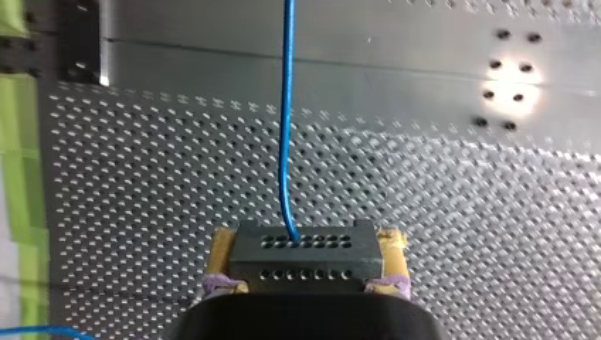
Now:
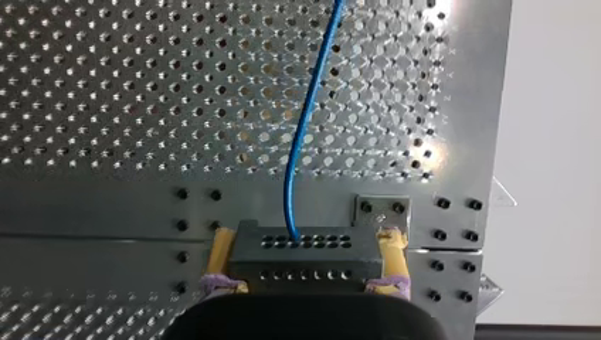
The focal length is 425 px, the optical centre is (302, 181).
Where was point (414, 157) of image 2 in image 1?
out of view
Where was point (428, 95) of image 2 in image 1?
out of view
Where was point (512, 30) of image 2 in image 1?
out of view
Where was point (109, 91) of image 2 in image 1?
out of view
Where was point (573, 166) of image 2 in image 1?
out of view
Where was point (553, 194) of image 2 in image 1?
out of view
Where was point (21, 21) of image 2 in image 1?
out of view
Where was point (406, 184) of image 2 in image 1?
out of view
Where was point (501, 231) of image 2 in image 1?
out of view
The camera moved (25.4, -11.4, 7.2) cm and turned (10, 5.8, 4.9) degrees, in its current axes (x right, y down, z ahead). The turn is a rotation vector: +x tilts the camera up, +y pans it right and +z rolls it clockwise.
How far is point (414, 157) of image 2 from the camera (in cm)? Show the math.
In image 1: out of view, so can't triangulate
Depth by eye: about 39.7 cm
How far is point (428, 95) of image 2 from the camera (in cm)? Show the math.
In image 1: out of view, so can't triangulate
Depth by eye: about 38.8 cm
